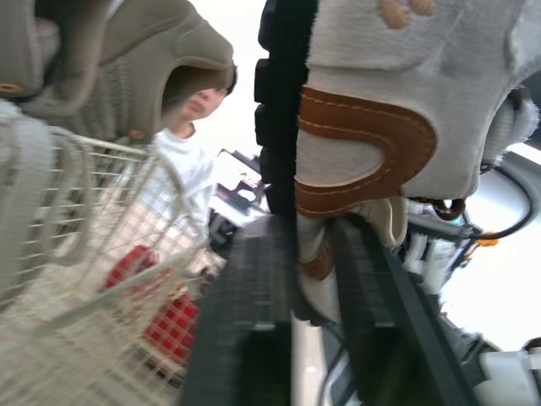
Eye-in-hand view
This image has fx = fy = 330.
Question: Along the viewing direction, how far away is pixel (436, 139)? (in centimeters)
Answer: Close to 7.1 cm.

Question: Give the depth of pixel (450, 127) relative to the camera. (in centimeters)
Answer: Roughly 7.0 cm.

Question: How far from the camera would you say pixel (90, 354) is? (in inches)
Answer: Close to 11.3 in.

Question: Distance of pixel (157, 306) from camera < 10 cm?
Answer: no

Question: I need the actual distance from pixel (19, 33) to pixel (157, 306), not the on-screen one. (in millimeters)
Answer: I get 249 mm.

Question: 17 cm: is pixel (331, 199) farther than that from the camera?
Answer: no

